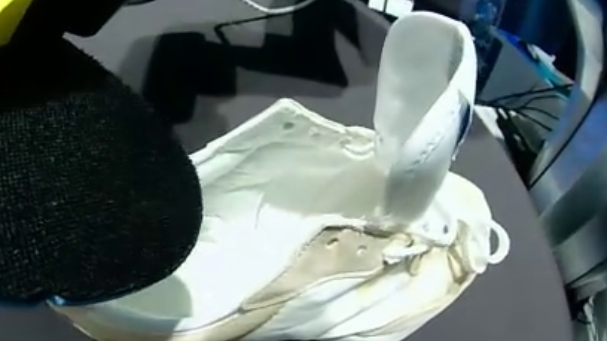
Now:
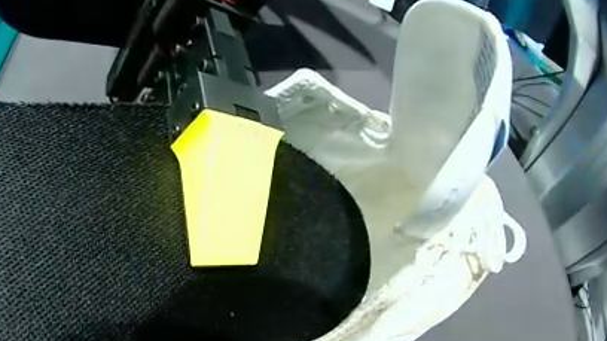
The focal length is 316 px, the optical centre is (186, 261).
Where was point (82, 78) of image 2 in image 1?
hidden
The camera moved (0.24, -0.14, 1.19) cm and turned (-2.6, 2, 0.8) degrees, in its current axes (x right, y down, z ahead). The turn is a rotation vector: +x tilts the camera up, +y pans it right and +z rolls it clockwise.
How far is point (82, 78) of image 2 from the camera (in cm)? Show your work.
In image 1: hidden, so can't triangulate
Depth by eye: about 28.9 cm
